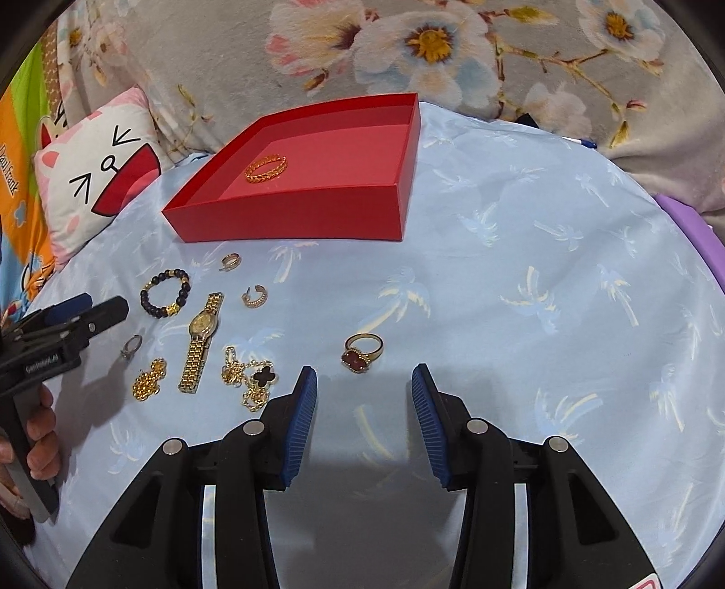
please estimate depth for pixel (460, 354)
13.9 centimetres
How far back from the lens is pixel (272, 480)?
6.2 centimetres
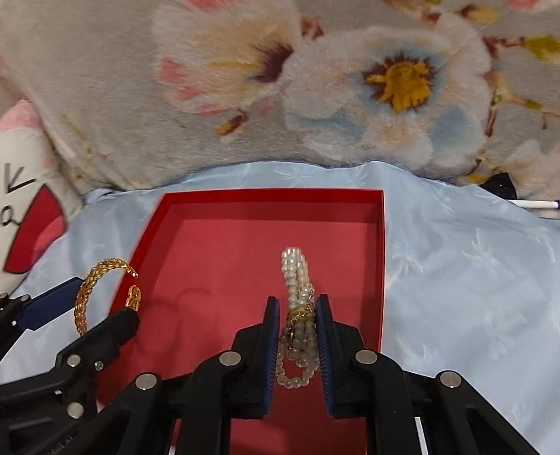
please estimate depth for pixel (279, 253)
27.3 centimetres
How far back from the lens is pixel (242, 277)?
26.6 centimetres
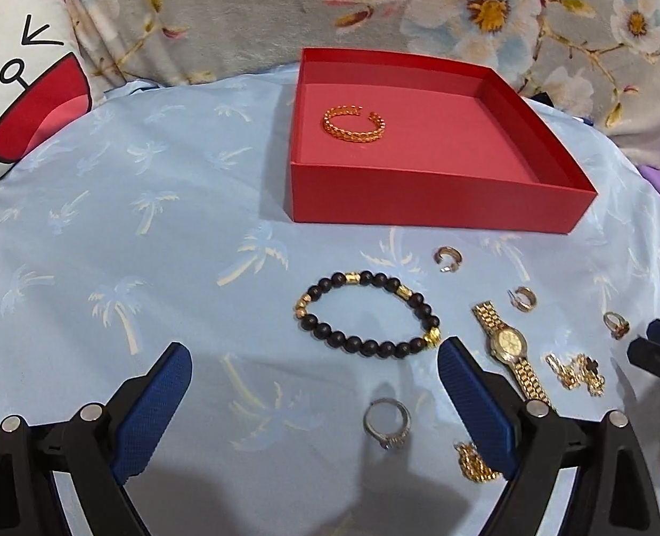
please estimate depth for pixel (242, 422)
12.5 centimetres
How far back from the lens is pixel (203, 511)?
9.5 centimetres
